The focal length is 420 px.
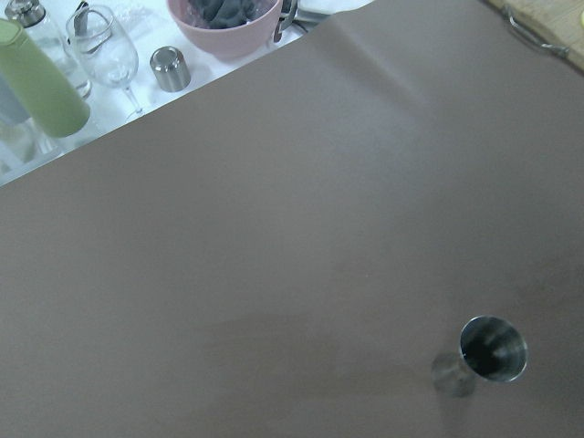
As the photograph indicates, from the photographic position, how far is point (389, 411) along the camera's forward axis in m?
0.397

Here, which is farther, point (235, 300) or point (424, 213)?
point (424, 213)

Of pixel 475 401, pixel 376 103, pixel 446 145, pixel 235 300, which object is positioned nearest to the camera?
pixel 475 401

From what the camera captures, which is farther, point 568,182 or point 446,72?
point 446,72

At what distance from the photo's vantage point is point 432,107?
1.824ft

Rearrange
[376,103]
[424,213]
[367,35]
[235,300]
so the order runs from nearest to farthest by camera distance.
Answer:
[235,300], [424,213], [376,103], [367,35]

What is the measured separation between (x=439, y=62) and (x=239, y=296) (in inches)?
16.52

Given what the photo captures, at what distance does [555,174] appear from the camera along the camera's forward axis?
0.498 metres

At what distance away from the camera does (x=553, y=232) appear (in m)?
0.466

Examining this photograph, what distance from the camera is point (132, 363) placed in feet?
1.423

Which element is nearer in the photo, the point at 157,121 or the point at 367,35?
the point at 157,121

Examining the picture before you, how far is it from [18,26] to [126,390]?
426 millimetres

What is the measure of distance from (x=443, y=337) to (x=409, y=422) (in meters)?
0.089

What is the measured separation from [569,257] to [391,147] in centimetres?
23.1

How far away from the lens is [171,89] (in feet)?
2.393

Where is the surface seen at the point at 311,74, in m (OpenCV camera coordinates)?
(0.027, -0.206, 0.596)

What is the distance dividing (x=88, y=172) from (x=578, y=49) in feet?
2.177

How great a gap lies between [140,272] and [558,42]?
24.37 inches

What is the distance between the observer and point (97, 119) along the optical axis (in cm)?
64.3

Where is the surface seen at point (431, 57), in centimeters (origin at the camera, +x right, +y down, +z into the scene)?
(19.4, -23.1, 59.5)

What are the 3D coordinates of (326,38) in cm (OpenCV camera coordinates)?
(4.9, -26.8, 62.3)

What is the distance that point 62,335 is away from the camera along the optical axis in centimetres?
45.2

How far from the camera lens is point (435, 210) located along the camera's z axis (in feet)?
1.602
